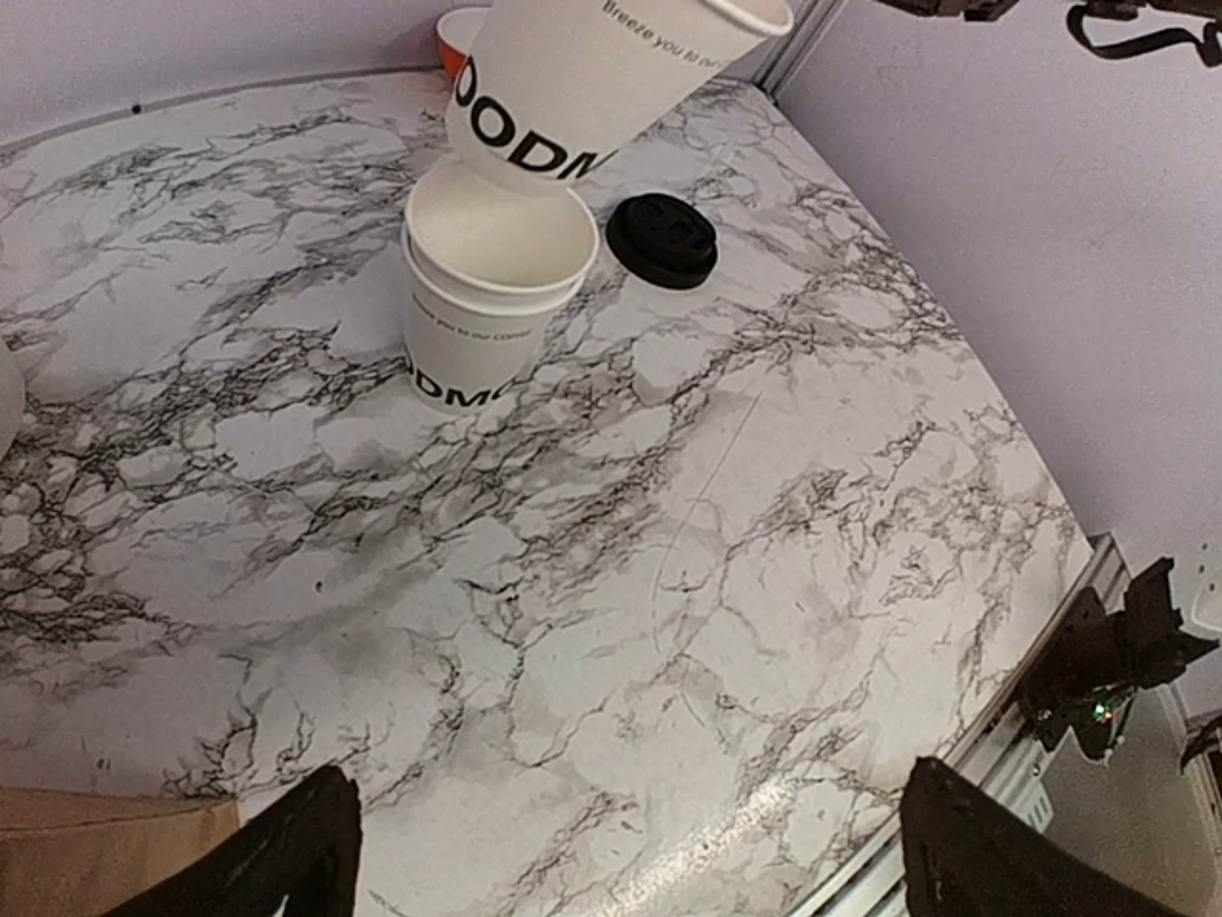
Q: Of the statements the black lid is nearer or the top cup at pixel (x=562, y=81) is nearer, regarding closeness to the lens, which one holds?
A: the top cup is nearer
Q: A gripper starting at the camera moves straight at a fixed speed. Which of the top cup or the black lid takes less time to reach?
A: the top cup
